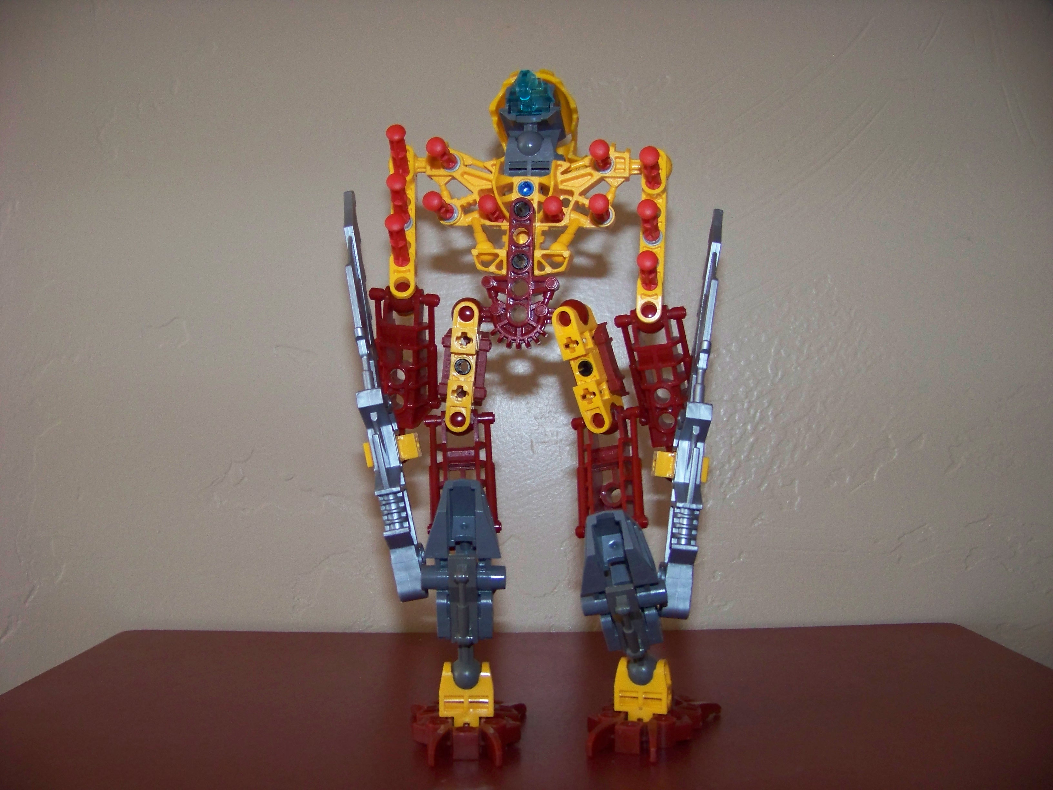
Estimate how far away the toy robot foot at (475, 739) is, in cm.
32.8
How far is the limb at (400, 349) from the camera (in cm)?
33.3
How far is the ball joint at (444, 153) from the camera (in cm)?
33.0
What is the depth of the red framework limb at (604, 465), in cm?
34.0
